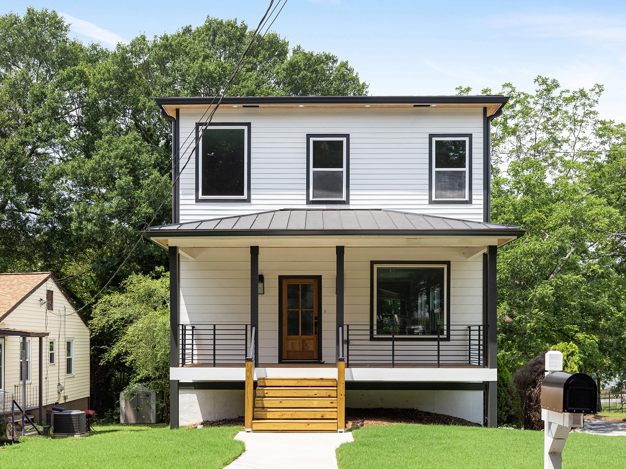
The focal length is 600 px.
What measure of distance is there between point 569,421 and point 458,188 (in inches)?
417

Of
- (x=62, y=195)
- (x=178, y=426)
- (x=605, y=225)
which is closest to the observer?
(x=178, y=426)

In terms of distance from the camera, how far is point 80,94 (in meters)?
26.3

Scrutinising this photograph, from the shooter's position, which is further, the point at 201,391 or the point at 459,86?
the point at 459,86

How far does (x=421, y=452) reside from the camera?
885 cm

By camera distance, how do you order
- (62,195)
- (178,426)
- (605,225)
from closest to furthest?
(178,426) → (605,225) → (62,195)

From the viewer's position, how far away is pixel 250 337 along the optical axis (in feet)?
45.3

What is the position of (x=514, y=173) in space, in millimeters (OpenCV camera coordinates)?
(7501, -2281, 22331)

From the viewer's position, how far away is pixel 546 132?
27.5 meters

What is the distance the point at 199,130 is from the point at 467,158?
6.53m

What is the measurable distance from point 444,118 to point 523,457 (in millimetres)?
8520

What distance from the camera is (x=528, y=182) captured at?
20.6m

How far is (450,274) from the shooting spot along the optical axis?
14.2m

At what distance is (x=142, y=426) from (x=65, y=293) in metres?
5.87

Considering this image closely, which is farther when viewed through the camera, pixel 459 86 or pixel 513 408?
pixel 459 86

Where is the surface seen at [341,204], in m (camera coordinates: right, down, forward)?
(0.70, -0.73, 14.54)

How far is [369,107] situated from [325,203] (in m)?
2.55

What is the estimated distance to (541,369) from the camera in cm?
1470

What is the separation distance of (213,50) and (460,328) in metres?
20.8

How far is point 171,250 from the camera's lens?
13.0 meters

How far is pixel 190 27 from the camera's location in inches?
1241

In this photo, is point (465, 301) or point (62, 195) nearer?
point (465, 301)

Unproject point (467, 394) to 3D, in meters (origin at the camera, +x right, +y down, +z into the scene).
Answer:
(3.48, 3.61, 13.46)
